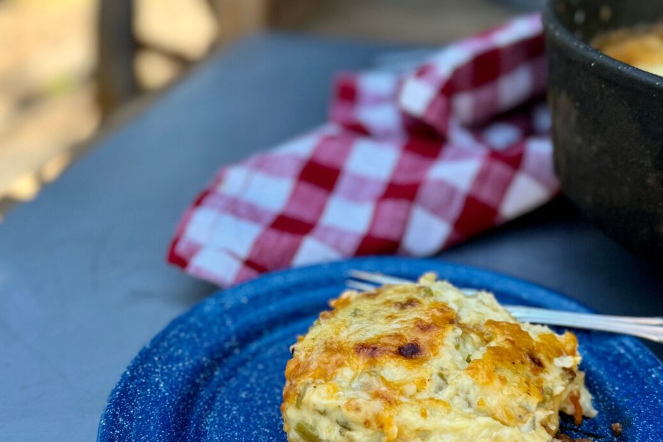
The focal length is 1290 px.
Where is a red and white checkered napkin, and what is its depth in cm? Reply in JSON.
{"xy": [388, 165], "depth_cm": 61.8}
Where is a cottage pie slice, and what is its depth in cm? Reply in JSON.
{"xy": [434, 408], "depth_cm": 42.7}
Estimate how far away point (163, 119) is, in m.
0.729
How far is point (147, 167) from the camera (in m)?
0.672
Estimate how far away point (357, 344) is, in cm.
44.8
